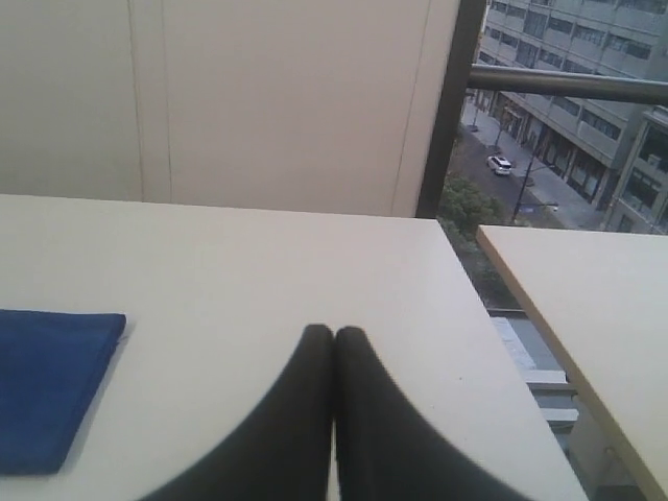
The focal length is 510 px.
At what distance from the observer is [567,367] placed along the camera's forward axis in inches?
23.01

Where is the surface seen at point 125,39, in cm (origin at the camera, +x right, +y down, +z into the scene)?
(-32.7, -29.7, 81.8)

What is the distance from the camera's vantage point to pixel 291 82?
87.9 cm

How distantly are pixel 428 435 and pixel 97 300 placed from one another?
0.585 m

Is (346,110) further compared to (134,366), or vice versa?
(346,110)

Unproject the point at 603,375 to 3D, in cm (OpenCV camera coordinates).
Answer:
(29.2, 15.9, 56.1)

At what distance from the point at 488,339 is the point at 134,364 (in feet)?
1.251

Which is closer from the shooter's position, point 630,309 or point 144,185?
point 630,309

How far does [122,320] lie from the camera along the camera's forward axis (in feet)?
1.786

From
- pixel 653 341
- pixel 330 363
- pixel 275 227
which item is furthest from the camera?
pixel 275 227

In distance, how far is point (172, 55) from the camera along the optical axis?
0.836m

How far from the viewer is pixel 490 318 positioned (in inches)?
24.66

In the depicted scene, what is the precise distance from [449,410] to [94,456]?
31.0 centimetres

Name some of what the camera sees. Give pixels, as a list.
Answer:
- window (565, 105)

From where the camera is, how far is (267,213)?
81.9cm

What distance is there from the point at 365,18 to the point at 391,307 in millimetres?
493

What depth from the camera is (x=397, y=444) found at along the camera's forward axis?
72mm

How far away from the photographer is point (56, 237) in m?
0.695
